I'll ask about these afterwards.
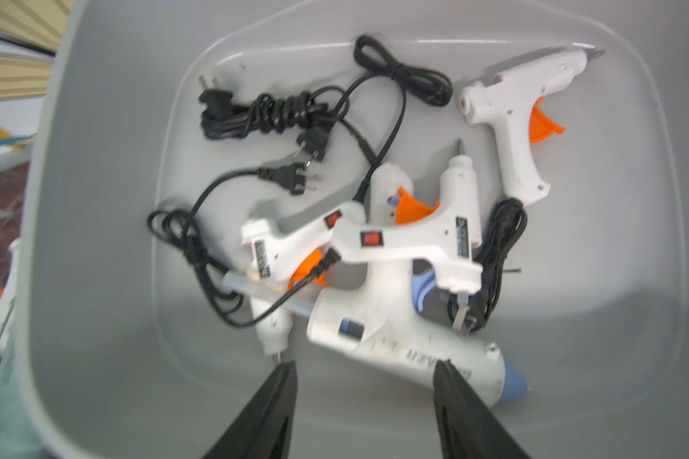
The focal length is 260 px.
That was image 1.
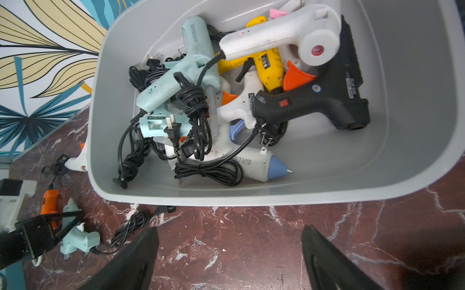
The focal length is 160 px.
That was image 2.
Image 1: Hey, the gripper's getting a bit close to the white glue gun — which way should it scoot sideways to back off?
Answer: left
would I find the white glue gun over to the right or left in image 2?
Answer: right
